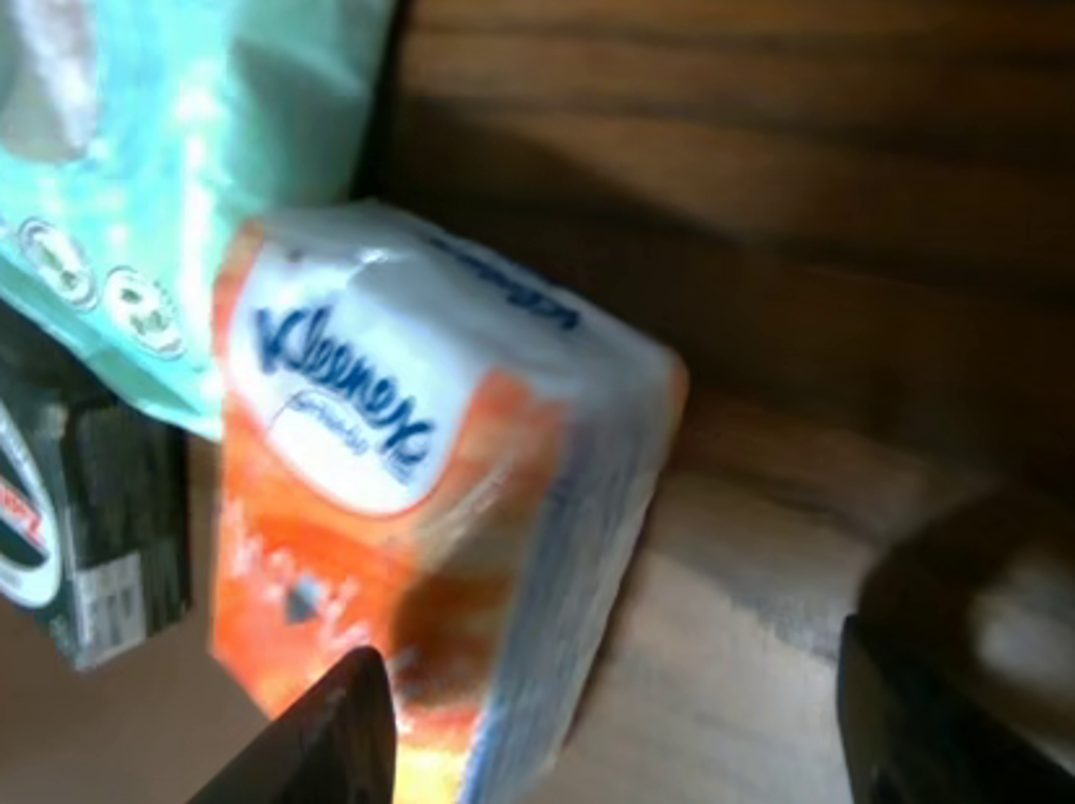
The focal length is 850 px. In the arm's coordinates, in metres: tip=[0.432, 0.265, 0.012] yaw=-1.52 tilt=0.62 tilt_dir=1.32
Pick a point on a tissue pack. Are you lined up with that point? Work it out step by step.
Tissue pack: pixel (438, 451)
Where the gripper would land, going straight down: (674, 628)
Gap right in the picture ~ -0.010 m
Gap up in the picture ~ 0.031 m
Picture right, in the arm's axes = (cos(yaw), sin(yaw)) = (cos(-1.52), sin(-1.52)) = (0.051, -0.999)
Picture up, in the arm's axes = (-sin(yaw), cos(yaw)) = (0.999, 0.051)
Move = gap right * picture right + gap up * picture up = -0.010 * (0.051, -0.999) + 0.031 * (0.999, 0.051) = (0.030, 0.012) m
Target = tip + move = (0.432, 0.265) + (0.030, 0.012) = (0.462, 0.277) m
Distance to move = sqrt(0.030**2 + 0.012**2) = 0.032 m
Lined up (within 0.02 m)? 0.032 >= 0.02, so no
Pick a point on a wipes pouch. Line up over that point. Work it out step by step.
Wipes pouch: pixel (154, 110)
Where the gripper would land, going straight down: (674, 628)
Gap right in the picture ~ -0.054 m
Gap up in the picture ~ 0.065 m
Picture right, in the arm's axes = (cos(yaw), sin(yaw)) = (cos(-1.52), sin(-1.52)) = (0.051, -0.999)
Picture up, in the arm's axes = (-sin(yaw), cos(yaw)) = (0.999, 0.051)
Move = gap right * picture right + gap up * picture up = -0.054 * (0.051, -0.999) + 0.065 * (0.999, 0.051) = (0.062, 0.057) m
Target = tip + move = (0.432, 0.265) + (0.062, 0.057) = (0.494, 0.322) m
Distance to move = sqrt(0.062**2 + 0.057**2) = 0.084 m
Lined up before moving (within 0.02 m)? 0.084 >= 0.02, so no
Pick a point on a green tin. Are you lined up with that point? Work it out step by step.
Green tin: pixel (24, 493)
Where the gripper would land, going straight down: (674, 628)
Gap right in the picture ~ -0.124 m
Gap up in the picture ~ -0.001 m
Picture right, in the arm's axes = (cos(yaw), sin(yaw)) = (cos(-1.52), sin(-1.52)) = (0.051, -0.999)
Picture up, in the arm's axes = (-sin(yaw), cos(yaw)) = (0.999, 0.051)
Move = gap right * picture right + gap up * picture up = -0.124 * (0.051, -0.999) + (-0.001) * (0.999, 0.051) = (-0.007, 0.124) m
Target = tip + move = (0.432, 0.265) + (-0.007, 0.124) = (0.425, 0.389) m
Distance to move = sqrt((-0.007)**2 + 0.124**2) = 0.124 m
Lined up (within 0.02 m)? 0.124 >= 0.02, so no
